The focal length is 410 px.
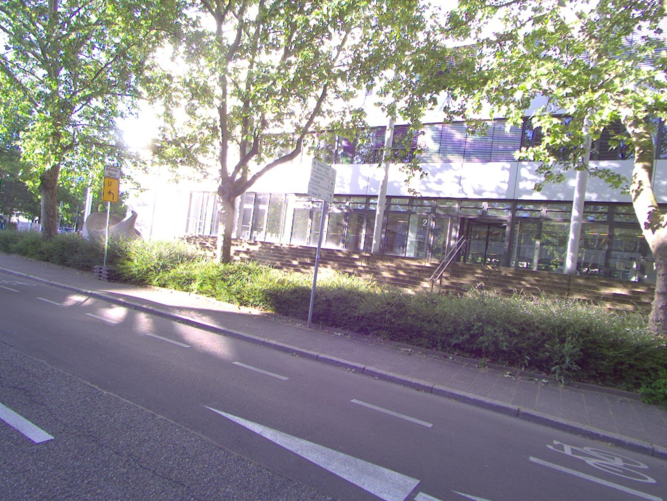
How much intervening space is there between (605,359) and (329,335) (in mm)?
4841

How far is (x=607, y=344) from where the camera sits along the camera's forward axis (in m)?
6.84

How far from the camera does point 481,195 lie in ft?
66.7

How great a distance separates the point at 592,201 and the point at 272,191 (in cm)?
1716

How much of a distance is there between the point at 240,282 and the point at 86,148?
11.5m

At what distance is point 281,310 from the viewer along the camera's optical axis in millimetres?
9921

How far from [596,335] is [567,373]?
751 mm

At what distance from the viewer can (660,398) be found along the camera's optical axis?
20.9 ft

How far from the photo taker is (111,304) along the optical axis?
9473mm

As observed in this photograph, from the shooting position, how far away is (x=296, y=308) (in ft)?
31.8

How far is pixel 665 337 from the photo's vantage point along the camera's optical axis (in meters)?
6.89

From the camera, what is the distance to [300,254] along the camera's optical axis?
19.4 m

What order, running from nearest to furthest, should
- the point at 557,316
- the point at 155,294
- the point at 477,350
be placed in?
the point at 557,316
the point at 477,350
the point at 155,294

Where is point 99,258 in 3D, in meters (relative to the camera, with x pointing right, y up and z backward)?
(-7.74, -0.25, -13.22)

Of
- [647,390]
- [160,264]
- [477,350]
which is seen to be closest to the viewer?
[647,390]

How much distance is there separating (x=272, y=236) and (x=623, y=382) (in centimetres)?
2469

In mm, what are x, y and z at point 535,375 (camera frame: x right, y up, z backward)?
(3441, -2056, -7165)

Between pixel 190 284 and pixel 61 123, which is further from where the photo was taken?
pixel 61 123

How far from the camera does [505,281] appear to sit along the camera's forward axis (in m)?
14.8

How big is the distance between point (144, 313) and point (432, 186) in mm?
16213

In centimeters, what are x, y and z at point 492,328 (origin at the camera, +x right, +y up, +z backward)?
(281, -134, -745)

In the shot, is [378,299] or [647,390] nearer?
[647,390]

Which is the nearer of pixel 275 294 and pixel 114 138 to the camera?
pixel 275 294
